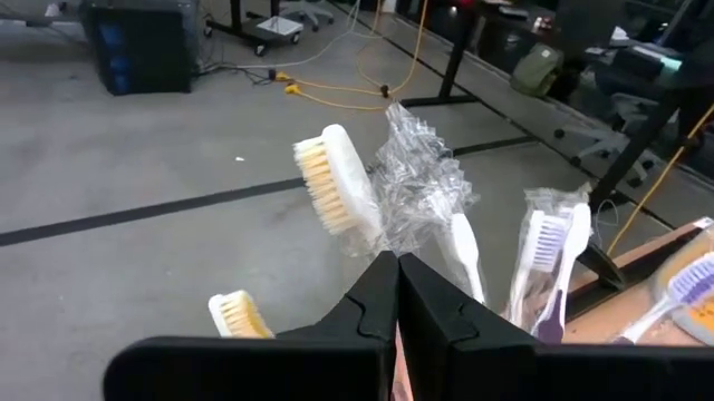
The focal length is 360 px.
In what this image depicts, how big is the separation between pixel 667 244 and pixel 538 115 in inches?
111.61

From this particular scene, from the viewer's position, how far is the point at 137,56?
209.5 cm

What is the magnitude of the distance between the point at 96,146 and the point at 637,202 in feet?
10.035

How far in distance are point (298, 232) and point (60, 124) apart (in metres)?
1.439

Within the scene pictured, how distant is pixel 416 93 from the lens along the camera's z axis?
9.527 ft

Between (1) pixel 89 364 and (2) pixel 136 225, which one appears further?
(2) pixel 136 225

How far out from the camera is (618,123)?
2670mm

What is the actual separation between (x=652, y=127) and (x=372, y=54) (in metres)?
2.390

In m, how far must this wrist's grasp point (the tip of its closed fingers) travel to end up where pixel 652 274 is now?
0.462

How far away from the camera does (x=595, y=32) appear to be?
166.8 centimetres

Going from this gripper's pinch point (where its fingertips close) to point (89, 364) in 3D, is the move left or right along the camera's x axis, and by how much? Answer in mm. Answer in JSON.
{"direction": "left", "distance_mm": 808}

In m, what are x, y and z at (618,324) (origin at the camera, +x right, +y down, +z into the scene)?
(0.267, 0.125, 0.370)

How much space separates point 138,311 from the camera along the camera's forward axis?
1191 millimetres

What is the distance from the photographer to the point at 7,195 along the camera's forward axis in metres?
1.468

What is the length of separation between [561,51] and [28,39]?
342.9 centimetres

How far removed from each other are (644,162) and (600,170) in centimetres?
46.5

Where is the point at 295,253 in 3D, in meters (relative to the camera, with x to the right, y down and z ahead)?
(-0.266, 0.200, 1.473)

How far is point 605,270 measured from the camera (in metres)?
0.388

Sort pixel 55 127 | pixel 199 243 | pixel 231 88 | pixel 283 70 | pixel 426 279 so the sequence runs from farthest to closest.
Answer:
pixel 283 70 → pixel 231 88 → pixel 55 127 → pixel 199 243 → pixel 426 279

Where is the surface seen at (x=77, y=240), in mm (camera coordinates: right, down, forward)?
(-1078, 137, 1362)

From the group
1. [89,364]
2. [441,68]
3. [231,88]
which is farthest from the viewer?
[441,68]

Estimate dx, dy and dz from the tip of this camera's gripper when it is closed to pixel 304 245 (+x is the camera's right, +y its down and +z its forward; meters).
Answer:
(-0.245, 0.154, 1.401)

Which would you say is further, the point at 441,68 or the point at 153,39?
the point at 441,68

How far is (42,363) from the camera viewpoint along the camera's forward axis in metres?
1.041

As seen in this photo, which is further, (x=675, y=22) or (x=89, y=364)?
(x=675, y=22)

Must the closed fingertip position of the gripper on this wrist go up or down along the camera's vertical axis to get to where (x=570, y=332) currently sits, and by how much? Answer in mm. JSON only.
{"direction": "down", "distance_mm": 108}

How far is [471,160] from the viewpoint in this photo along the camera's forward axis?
88.34 inches
